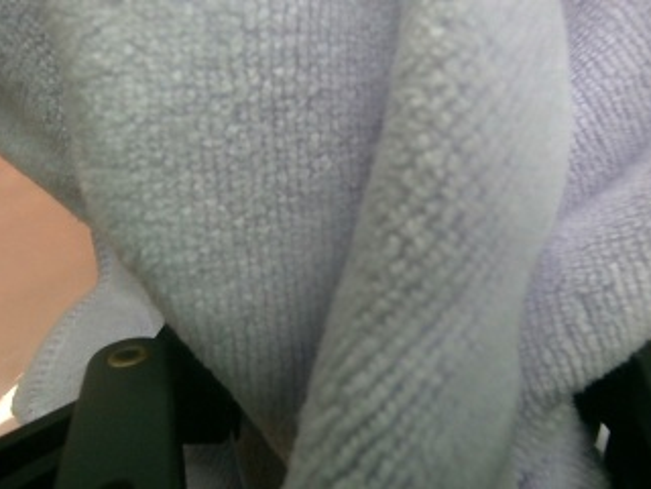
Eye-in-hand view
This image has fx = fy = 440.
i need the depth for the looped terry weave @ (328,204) 6.6 centimetres from the camera.
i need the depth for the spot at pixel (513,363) 6.1 centimetres from the camera.
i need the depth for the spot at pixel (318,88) 6.2 centimetres from the camera.
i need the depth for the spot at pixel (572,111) 6.5 centimetres from the camera.
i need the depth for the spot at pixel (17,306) 24.5 centimetres from the camera.
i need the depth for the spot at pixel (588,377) 6.5 centimetres from the camera.
